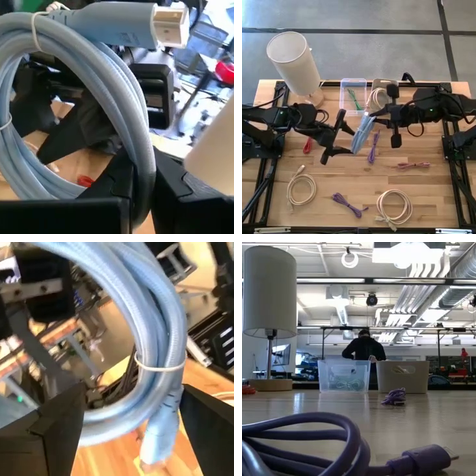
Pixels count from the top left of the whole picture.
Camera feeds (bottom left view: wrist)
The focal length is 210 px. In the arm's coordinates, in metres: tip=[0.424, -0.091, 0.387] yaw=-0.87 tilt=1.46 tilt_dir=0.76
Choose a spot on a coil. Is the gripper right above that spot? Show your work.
Coil: at (159, 320)
Going straight down, the gripper lands at: (133, 397)
Offset right in the image ≈ 0.028 m
Offset up in the image ≈ 0.004 m
Image right, in the arm's axes = (cos(yaw), sin(yaw)) = (cos(-0.87), sin(-0.87)) = (0.645, -0.764)
Image up, in the arm's axes = (-sin(yaw), cos(yaw)) = (0.764, 0.645)
Move = offset right · image right + offset up · image up = 0.028 · (0.645, -0.764) + 0.004 · (0.764, 0.645) = (0.021, -0.019) m
Target = tip + move = (0.424, -0.091) + (0.021, -0.019) = (0.445, -0.110) m
Length of the move = √(0.021² + (-0.019)²) = 0.028 m
Lined up (within 0.02 m)? 0.028 ≥ 0.02, so no
